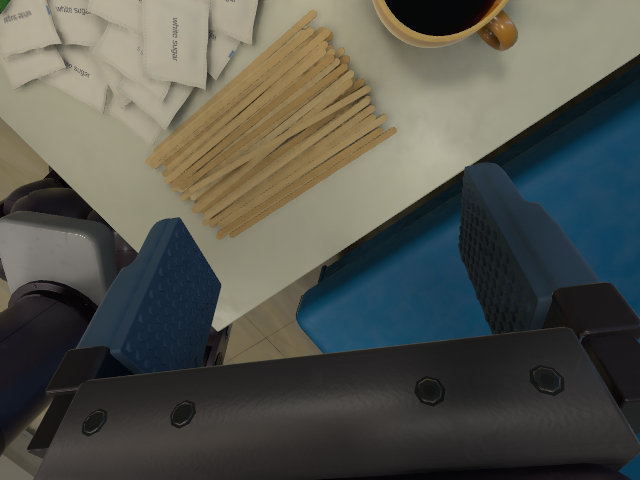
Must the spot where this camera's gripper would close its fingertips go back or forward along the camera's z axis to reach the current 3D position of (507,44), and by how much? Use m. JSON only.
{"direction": "forward", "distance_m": 0.093}

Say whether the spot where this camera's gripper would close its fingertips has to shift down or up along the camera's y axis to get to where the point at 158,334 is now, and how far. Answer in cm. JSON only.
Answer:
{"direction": "down", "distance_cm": 2.9}

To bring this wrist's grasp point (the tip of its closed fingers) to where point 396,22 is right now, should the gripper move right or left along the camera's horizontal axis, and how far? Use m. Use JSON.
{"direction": "right", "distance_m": 0.044}

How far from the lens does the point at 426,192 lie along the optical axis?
32.3 centimetres

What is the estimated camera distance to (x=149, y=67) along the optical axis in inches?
11.60

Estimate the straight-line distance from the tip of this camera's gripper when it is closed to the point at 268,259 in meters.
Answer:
0.247

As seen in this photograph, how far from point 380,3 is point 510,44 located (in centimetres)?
8.6

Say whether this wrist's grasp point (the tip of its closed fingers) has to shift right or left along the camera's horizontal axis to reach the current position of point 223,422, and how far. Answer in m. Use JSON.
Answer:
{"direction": "left", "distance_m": 0.019}

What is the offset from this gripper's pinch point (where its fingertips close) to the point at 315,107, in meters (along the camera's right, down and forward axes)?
(-0.006, -0.108, 0.169)

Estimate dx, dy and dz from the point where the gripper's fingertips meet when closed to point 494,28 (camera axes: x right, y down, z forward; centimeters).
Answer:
(10.3, -12.5, 8.6)

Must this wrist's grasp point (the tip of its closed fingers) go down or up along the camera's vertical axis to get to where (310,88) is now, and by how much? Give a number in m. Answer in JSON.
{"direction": "up", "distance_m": 0.121}

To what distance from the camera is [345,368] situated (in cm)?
6.4

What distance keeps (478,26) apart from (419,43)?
35 millimetres

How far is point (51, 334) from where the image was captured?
56.0 centimetres

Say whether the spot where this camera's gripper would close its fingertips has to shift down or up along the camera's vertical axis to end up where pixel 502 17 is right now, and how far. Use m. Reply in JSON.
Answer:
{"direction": "up", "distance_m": 0.129}

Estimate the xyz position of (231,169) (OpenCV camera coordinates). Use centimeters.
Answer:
(-8.1, -6.4, 33.0)

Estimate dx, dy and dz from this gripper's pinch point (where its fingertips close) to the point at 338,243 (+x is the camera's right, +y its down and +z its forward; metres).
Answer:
(0.016, 0.006, 0.223)

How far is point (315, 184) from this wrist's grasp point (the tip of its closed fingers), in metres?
0.206

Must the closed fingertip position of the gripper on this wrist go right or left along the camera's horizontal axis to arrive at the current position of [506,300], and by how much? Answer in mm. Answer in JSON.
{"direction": "right", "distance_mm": 45}
